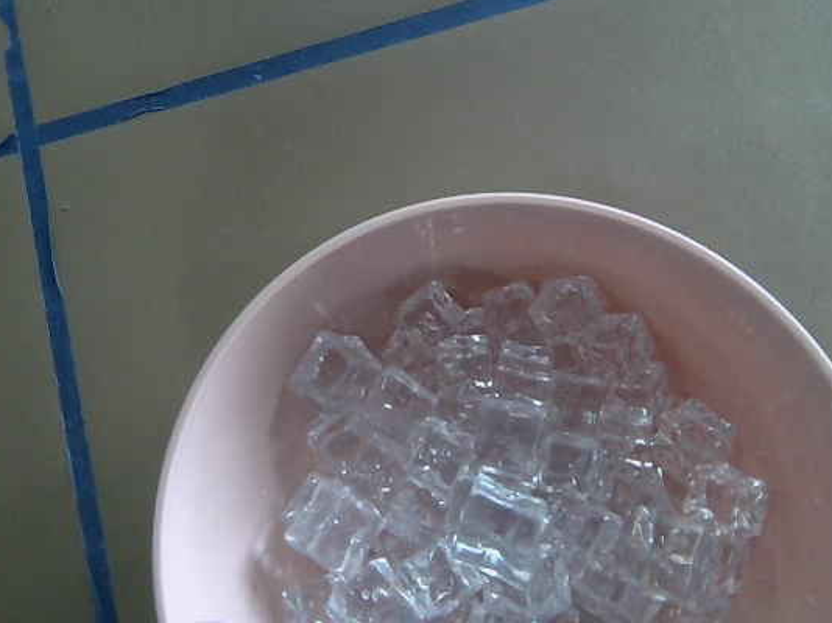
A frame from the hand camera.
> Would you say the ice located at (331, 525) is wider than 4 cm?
No
